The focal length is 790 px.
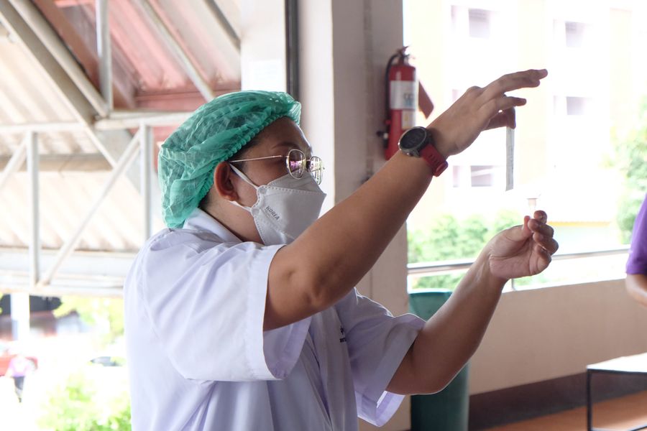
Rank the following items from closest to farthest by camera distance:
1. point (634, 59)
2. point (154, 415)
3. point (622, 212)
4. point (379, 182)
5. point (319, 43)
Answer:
1. point (379, 182)
2. point (154, 415)
3. point (319, 43)
4. point (622, 212)
5. point (634, 59)

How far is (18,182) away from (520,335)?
353 cm

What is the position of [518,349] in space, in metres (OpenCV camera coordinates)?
(1.19, 0.82, 4.81)

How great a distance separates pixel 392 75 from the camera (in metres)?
3.60

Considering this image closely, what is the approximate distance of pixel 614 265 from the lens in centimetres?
726

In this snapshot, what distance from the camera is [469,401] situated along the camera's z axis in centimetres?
453

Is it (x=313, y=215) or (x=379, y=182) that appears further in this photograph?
(x=313, y=215)

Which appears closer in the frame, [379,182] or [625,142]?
[379,182]

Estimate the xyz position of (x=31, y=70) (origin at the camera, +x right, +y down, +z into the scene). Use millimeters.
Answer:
(-1783, -890, 4809)

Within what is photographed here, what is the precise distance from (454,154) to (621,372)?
2845mm

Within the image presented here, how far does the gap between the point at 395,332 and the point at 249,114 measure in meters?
0.52

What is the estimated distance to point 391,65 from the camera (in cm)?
363

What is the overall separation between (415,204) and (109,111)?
375 centimetres

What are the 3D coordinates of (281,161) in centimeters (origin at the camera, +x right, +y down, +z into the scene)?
(-7, -9, 137)

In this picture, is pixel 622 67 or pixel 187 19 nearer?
pixel 187 19

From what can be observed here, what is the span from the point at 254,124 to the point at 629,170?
11368 millimetres

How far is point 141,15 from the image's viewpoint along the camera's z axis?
4465 millimetres

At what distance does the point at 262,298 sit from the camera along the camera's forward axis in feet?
3.64

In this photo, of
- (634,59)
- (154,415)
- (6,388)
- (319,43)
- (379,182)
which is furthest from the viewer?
(634,59)

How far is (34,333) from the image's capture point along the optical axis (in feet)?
16.8

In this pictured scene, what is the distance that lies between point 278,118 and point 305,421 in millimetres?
527

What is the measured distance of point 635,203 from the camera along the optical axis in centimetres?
1155

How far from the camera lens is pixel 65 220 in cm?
532
